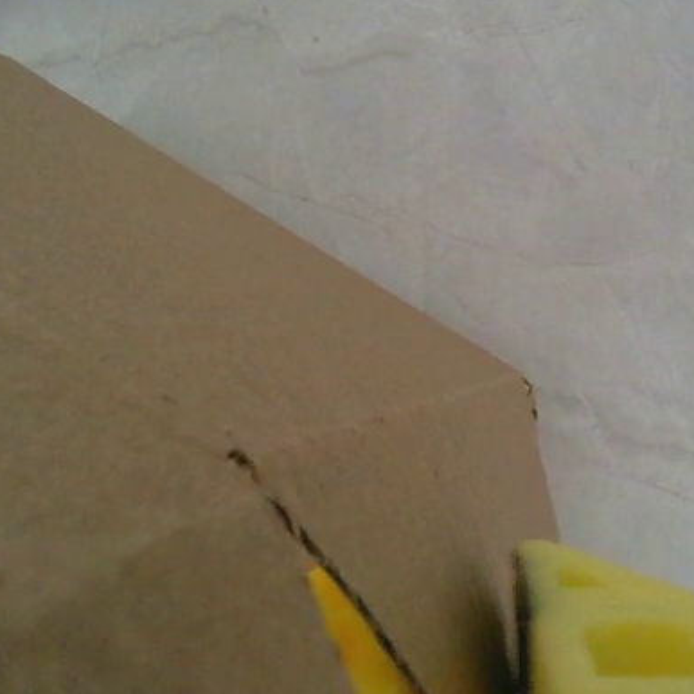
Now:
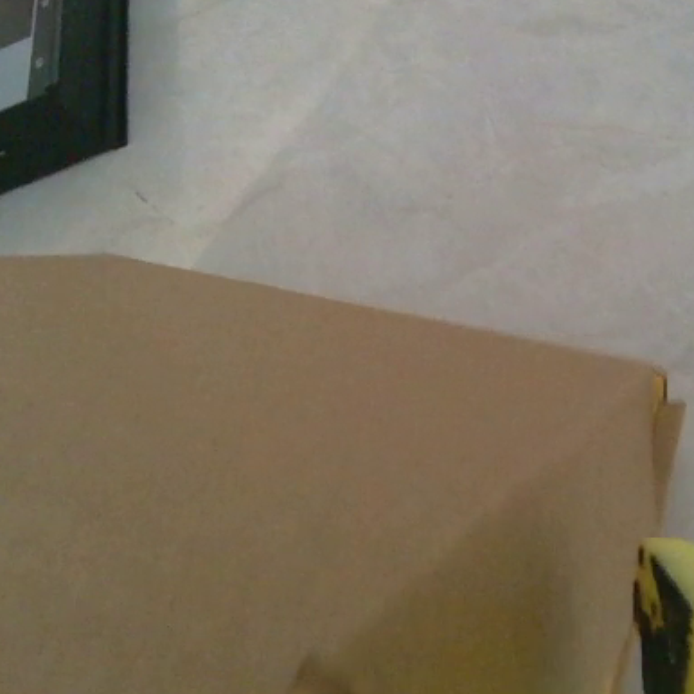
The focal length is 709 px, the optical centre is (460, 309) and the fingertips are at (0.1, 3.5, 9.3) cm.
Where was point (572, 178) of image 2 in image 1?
out of view
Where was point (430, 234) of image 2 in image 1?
[545, 200]
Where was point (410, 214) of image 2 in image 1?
[533, 166]
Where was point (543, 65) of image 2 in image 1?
out of view
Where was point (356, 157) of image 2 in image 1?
[502, 64]
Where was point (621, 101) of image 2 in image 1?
out of view
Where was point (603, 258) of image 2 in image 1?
out of view
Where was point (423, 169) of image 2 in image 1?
[566, 118]
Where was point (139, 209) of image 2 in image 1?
[247, 3]
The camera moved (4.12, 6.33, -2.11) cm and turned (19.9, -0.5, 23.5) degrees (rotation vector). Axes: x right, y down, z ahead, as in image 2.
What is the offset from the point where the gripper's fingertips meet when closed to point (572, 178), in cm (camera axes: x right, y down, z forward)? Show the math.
Same point in image 1: out of view, so can't triangulate
Estimated depth ≈ 25.3 cm
Right of the camera = (x - centre x) * depth / focal length = (572 - 460) * 25.3 / 709 = 4.0 cm
Down from the camera = (y - centre y) * depth / focal length = (178 - 309) * 25.3 / 709 = -4.7 cm
From the fingertips = (right, down, depth) - fingertips = (4.0, -4.7, 25.3) - (0.1, 3.5, 9.3) = (3.9, -8.2, 16.0) cm
If I closed now, would that point be between the fingertips? no
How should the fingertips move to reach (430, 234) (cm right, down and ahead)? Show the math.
Same point in image 1: (545, 200)
Lens distortion: small
With the camera's turn undone = (545, 200) rotated by (-19.9, 0.5, -23.5) degrees = (551, 415)
Disparity in y = 415 - 234 = 181 px
Pixels from centre = 415 - 309 = 106 px
Depth = (focal length * move down - pixels from centre * move ahead) / disparity = (709 * 6.33 - 106 * (-2.11)) / 181 = (4487.97 - (-223.66)) / 181 = 4711.63 / 181 = 26.0 cm
Right of the camera = (x - centre x) * depth / focal length = (430 - 460) * 26.0 / 709 = -1.1 cm
Down from the camera = (y - centre y) * depth / focal length = (234 - 309) * 26.0 / 709 = -2.8 cm
From the fingertips = (right, down, depth) - fingertips = (-1.1, -2.8, 26.0) - (0.1, 3.5, 9.3) = (-1.2, -6.3, 16.7) cm
If I closed now, would that point be between the fingertips? no
